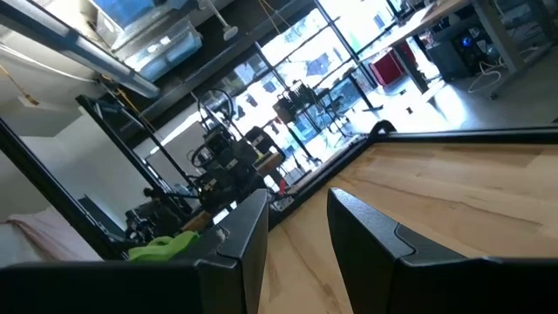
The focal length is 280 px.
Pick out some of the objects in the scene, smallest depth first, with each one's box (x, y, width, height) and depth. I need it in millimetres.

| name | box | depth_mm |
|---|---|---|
| wooden desk | [260, 144, 298, 170] | 369 |
| green cloth | [128, 231, 72, 31] | 567 |
| pink cloth | [7, 207, 95, 54] | 2801 |
| wooden desk | [371, 0, 187, 99] | 2805 |
| black computer tower | [427, 31, 57, 50] | 3172 |
| red box | [370, 42, 46, 44] | 4385 |

